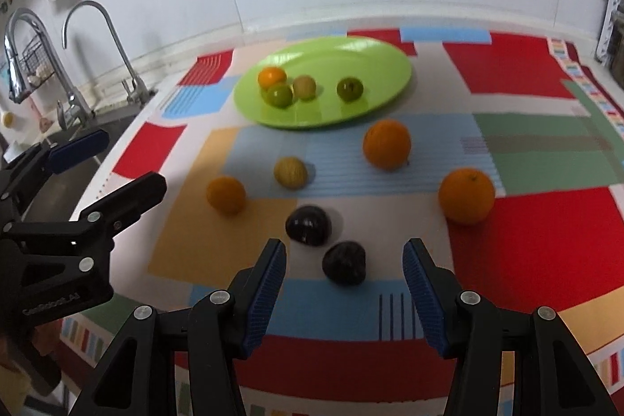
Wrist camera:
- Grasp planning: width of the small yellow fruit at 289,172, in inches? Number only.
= 1.1
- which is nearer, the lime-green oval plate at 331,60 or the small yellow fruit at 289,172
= small yellow fruit
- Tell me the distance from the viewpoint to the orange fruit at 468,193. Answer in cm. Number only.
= 16.5
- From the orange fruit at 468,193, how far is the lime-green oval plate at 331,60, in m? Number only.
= 0.281
